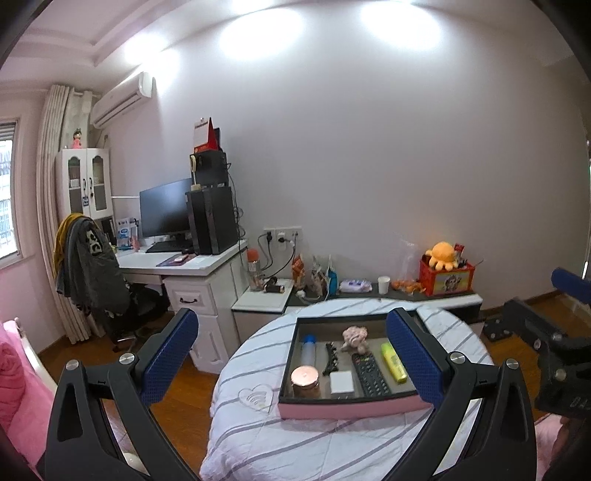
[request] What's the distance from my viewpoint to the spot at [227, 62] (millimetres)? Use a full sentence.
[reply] The z-distance from the camera to the spot at [227, 62] is 1229 mm.
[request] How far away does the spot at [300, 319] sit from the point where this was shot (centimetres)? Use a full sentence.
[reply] The spot at [300, 319] lies at roughly 49.5 cm from the camera.
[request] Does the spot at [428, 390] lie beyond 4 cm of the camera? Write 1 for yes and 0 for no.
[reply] 1
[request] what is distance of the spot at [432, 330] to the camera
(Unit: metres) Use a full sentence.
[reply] The spot at [432, 330] has a depth from the camera of 0.432 m.
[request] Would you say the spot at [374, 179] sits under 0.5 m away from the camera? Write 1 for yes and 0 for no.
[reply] 0
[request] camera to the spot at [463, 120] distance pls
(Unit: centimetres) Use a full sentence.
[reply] In this image, the depth of the spot at [463, 120] is roughly 101.9 cm.
